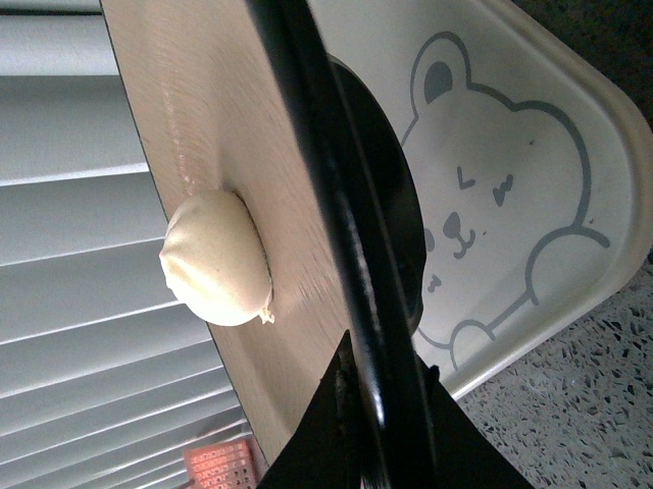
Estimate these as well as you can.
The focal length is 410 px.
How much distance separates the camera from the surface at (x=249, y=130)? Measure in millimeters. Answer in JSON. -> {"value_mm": 151}
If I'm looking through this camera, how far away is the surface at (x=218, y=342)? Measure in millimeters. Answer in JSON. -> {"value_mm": 277}
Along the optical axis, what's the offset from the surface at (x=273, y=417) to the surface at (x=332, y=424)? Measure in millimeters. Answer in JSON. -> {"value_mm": -147}
